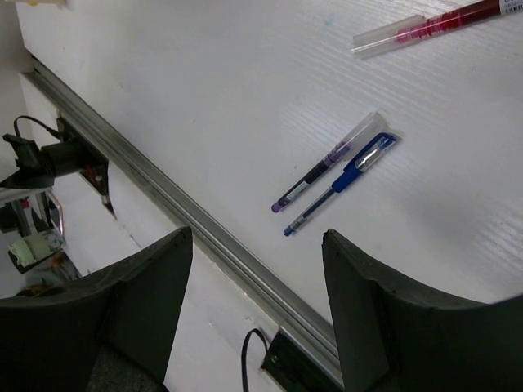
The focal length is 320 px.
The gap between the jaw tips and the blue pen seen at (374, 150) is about 12.8 cm.
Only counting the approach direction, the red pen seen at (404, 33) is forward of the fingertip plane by 12.0 cm.
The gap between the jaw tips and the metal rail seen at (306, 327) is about 26.3 cm.
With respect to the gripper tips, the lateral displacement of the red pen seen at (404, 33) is 8.8 cm right.
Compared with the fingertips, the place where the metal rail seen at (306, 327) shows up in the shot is lower.
